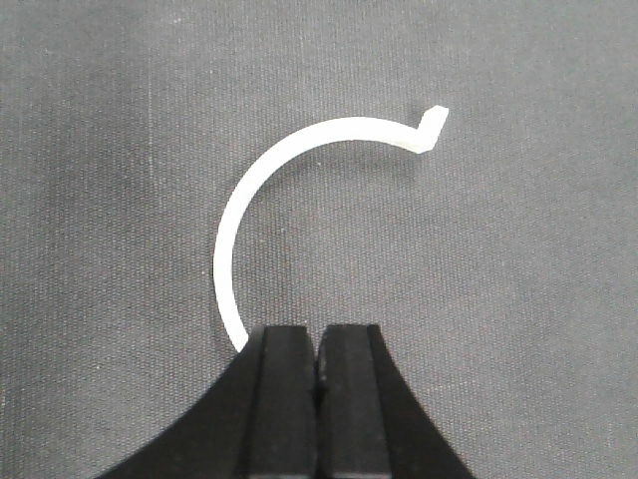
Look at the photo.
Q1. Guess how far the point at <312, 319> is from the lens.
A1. 10.7in

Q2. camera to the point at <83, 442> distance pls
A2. 10.0in

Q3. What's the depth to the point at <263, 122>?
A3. 11.2in

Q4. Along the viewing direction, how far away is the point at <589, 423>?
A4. 11.1in

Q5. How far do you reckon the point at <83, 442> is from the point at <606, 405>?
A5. 11.3in

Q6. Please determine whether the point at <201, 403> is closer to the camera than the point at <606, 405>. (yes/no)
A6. yes

